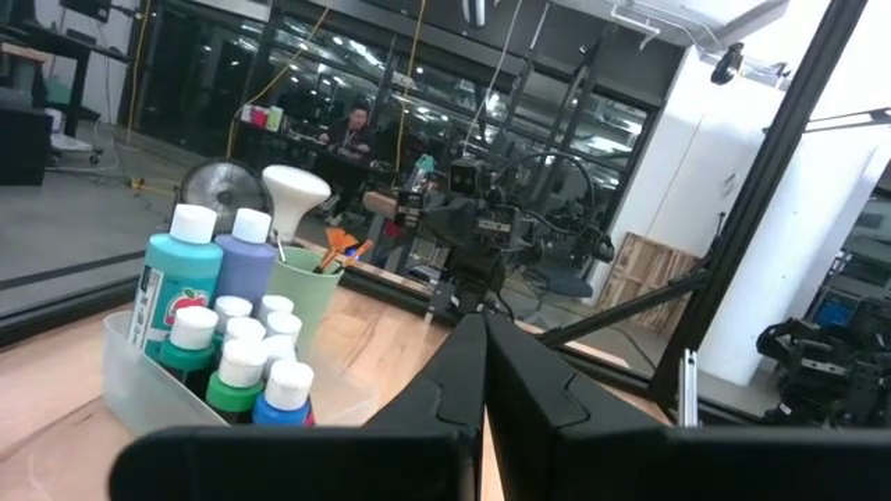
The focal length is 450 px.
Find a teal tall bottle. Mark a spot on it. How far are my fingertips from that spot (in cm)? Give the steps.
Where the fingertips would meet: pixel (490, 333), depth: about 11.0 cm
Teal tall bottle: pixel (184, 258), depth: about 31.5 cm
Ahead = object depth - fingertip depth = 31.5 - 11.0 = 20.5 cm
Right of the fingertips: about -19.6 cm
Down from the fingertips: about -1.7 cm
Total distance = sqrt(ahead^2 + right^2 + down^2) = sqrt(20.5^2 + (-19.6)^2 + (-1.7)^2) = 28.4 cm
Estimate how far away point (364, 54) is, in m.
4.357
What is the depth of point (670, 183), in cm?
423.7
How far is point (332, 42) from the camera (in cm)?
434.3
